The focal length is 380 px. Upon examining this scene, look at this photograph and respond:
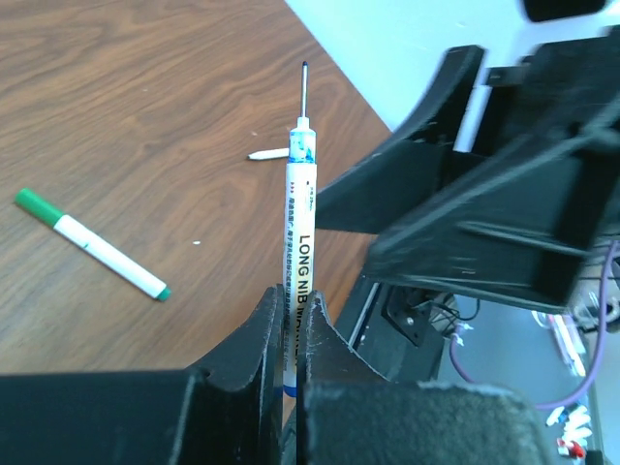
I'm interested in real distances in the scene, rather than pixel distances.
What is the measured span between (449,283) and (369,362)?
11.98 inches

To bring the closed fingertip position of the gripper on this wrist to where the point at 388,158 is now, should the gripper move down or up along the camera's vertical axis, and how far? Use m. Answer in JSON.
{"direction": "up", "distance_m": 0.061}

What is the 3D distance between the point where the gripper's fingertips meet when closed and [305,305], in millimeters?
24

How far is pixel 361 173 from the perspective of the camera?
0.18m

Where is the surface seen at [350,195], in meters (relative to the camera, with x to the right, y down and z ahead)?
(0.016, -0.019, 0.178)

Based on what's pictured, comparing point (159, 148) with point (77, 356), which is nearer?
point (77, 356)

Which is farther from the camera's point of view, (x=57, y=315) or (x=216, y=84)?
(x=216, y=84)

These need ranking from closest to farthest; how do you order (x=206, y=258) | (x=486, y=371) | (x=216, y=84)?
(x=206, y=258)
(x=216, y=84)
(x=486, y=371)

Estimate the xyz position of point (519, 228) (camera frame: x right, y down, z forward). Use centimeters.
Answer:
(7.4, -0.3, 13.6)

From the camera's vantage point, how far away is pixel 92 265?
0.897ft

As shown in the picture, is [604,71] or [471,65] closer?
[604,71]

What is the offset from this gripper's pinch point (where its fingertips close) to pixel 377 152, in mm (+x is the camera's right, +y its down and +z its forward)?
(37, -64, 31)

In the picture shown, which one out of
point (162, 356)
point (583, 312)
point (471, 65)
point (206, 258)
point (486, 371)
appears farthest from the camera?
point (583, 312)

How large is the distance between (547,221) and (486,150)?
0.07m

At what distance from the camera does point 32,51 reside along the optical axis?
1.005 ft

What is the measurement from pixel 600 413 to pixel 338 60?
34.58 inches

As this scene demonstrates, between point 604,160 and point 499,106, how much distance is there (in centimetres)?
7.6

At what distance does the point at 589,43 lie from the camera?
14.6cm

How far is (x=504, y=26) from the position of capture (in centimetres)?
55.6

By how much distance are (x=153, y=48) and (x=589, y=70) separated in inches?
15.60

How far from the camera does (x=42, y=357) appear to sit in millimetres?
234

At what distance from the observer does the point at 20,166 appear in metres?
0.27

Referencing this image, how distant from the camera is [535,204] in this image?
134 millimetres

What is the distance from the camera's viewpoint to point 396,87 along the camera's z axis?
0.67 m

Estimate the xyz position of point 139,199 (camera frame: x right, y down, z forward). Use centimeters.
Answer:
(-14.9, -3.1, 31.7)

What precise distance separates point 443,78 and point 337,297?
0.28 metres

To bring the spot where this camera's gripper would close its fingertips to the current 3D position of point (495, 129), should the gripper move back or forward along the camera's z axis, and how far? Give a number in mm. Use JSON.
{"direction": "forward", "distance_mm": 43}
